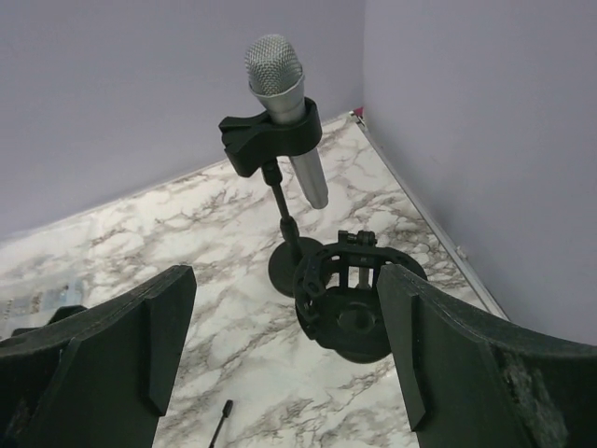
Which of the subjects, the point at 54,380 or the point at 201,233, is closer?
the point at 54,380

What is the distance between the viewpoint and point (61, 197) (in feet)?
2.349

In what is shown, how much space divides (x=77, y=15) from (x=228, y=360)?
1.759 ft

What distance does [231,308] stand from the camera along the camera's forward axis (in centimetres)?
60.6

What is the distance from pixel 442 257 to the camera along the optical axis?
23.99 inches

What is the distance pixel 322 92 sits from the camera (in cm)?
76.0

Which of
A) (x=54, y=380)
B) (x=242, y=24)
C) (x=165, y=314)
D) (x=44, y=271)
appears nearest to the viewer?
(x=54, y=380)

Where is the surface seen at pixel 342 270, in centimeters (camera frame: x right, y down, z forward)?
(3.5, 3.7, 31.0)

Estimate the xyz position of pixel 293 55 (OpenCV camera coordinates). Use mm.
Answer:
(-6, -139, 297)

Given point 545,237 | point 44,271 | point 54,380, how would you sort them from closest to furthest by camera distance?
1. point 54,380
2. point 545,237
3. point 44,271

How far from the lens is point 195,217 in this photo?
28.13 inches

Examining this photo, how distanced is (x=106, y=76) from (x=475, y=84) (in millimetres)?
543

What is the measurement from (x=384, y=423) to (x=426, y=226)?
324mm

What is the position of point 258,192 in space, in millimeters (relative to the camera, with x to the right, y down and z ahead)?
(-83, -66, 727)

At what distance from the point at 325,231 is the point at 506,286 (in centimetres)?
30.3

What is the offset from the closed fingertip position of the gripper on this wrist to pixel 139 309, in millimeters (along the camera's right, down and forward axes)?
(-38, 3, -51)

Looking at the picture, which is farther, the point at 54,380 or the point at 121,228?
the point at 121,228

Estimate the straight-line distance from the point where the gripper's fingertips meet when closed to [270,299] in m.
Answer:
0.470

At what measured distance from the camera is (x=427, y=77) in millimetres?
558

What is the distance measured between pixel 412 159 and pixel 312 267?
1.576 ft

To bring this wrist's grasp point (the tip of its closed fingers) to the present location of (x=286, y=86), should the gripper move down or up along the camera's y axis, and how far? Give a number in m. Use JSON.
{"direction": "up", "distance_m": 0.136}

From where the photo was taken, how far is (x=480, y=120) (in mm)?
482

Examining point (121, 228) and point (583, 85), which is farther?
point (121, 228)

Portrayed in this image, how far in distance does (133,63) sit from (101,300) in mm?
403

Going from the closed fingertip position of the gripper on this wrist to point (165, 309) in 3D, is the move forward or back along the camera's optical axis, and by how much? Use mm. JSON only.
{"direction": "back", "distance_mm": 33}

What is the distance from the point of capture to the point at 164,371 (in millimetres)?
115

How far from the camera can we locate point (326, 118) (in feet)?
2.680
